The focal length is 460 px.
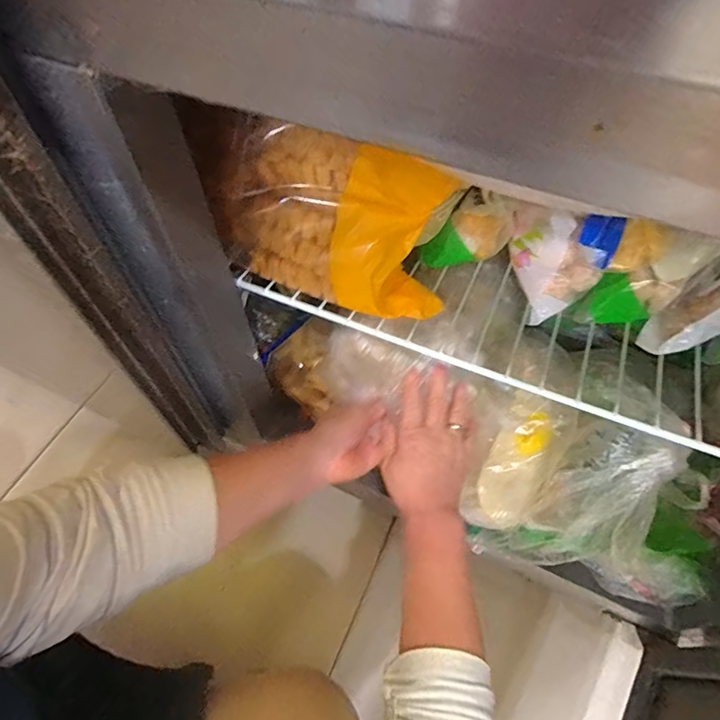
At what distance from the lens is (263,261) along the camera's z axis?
0.452m

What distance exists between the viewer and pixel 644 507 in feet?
1.410

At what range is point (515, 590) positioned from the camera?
691mm

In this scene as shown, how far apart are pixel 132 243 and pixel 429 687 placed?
1.275ft

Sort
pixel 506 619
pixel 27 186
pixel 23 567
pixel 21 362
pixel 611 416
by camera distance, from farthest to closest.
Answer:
pixel 21 362 > pixel 506 619 > pixel 611 416 > pixel 27 186 > pixel 23 567

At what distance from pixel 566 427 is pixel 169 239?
419 millimetres

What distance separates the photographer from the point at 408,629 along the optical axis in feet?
1.228

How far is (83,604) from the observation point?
0.968 ft

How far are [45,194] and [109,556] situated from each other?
24.0 cm

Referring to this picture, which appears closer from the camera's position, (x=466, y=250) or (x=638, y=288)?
(x=638, y=288)

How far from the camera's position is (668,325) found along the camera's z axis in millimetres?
412

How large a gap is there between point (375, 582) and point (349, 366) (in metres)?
0.386

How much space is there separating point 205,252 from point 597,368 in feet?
1.355

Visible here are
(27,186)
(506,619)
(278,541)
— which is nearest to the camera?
(27,186)

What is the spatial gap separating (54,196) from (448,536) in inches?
15.45

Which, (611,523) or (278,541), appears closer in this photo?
(611,523)

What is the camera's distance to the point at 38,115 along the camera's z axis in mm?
262

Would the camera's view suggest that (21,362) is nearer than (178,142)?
No

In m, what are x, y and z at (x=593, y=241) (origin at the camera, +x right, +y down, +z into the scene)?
(0.204, -0.104, 0.406)

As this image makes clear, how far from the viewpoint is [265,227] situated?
17.69 inches

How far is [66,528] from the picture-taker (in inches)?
11.47

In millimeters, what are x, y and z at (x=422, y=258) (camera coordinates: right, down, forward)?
(66, -107, 486)

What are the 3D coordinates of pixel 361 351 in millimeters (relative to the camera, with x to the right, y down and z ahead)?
(2, -9, 477)
